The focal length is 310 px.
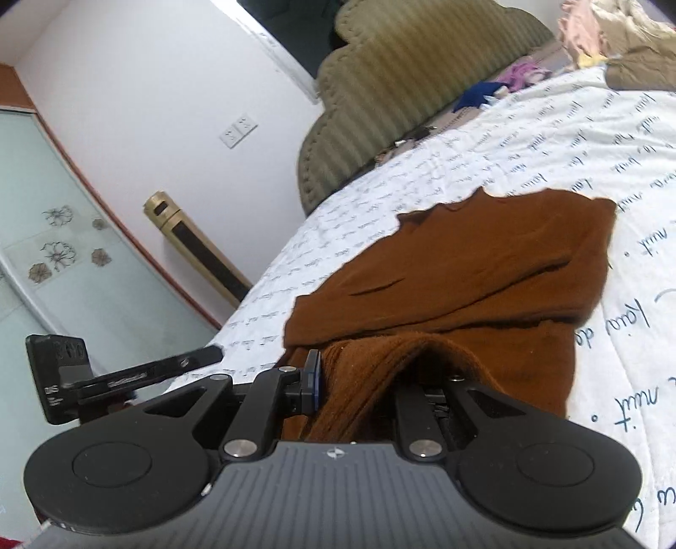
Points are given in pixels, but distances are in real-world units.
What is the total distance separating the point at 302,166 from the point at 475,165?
3.243ft

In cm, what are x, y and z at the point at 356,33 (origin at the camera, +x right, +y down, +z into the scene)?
(10.7, -120.8, 116.2)

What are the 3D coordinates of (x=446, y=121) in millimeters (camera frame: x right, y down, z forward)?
(467, -673, 1128)

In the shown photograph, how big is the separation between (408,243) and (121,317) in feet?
3.524

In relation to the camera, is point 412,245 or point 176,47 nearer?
point 412,245

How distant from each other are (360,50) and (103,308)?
5.141ft

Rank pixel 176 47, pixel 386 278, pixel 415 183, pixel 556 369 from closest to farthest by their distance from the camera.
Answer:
pixel 556 369, pixel 386 278, pixel 415 183, pixel 176 47

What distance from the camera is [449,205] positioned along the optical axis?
45.2 cm

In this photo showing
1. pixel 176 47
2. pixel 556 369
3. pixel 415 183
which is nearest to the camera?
pixel 556 369

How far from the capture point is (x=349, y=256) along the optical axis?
0.578 metres

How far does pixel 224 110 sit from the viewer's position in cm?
125.0

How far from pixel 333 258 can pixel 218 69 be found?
124.8cm

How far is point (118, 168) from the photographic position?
1.229 m

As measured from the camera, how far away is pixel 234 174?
1.359 metres

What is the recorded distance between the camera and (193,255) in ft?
3.977

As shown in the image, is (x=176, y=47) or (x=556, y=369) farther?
(x=176, y=47)

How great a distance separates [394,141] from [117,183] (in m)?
1.395

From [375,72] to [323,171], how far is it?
22.35 inches

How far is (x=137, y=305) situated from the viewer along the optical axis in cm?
112.8

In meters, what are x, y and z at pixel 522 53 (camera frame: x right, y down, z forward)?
(1.148, -1.399, 1.265)

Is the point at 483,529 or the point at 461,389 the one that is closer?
the point at 483,529

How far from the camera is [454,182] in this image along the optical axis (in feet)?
1.697

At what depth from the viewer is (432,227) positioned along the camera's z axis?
43.9 cm
